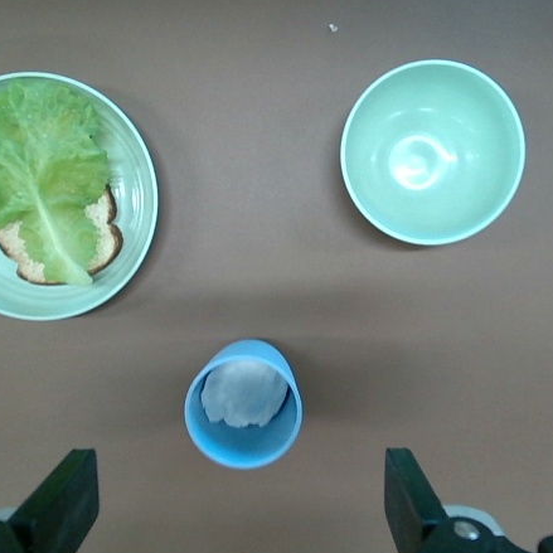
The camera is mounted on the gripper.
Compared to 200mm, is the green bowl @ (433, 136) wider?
No.

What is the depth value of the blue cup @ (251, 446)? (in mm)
Around 361mm.

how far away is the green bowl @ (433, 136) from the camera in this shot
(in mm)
Around 396mm.

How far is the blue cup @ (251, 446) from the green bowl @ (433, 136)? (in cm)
Around 28.3cm.

